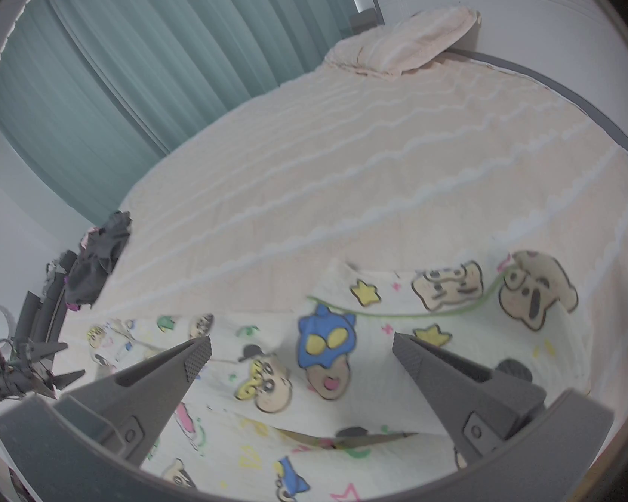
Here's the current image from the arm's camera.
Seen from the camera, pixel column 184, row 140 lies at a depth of 46 inches.
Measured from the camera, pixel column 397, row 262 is 6 inches away.
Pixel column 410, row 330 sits 4 inches from the camera.
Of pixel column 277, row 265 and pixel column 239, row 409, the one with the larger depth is pixel column 277, row 265.
